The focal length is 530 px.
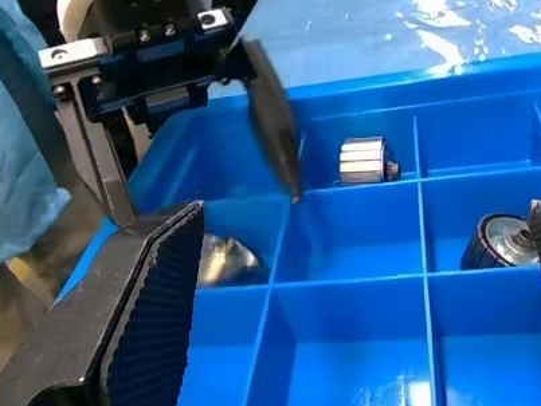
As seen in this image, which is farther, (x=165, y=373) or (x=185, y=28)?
(x=185, y=28)

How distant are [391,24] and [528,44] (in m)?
0.120

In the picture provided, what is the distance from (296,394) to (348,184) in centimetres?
9.4

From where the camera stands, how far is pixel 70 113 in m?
0.194

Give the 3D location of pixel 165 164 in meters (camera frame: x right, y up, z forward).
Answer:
(-0.048, 0.018, 0.245)

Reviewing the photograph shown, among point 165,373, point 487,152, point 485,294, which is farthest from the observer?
point 487,152

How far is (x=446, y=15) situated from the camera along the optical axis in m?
0.423

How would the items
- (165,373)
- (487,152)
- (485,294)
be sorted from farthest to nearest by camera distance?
(487,152) > (485,294) > (165,373)

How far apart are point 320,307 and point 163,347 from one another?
0.123 metres

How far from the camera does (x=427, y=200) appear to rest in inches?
8.43

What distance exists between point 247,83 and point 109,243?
0.150 meters

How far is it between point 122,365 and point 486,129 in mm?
210

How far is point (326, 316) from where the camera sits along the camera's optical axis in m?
0.198

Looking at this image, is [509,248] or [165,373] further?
[509,248]

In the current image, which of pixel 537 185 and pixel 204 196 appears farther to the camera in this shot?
pixel 204 196

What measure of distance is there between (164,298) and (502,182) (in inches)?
6.43

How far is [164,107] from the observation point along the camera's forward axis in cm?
21.3

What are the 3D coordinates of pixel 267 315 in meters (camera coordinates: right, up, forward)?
(-0.001, -0.039, 0.189)

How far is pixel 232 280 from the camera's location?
0.703ft

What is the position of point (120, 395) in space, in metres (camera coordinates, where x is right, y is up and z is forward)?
(-0.018, -0.023, 0.065)

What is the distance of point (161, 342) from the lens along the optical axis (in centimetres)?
7.8

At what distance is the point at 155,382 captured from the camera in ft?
0.246

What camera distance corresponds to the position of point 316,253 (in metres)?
0.241
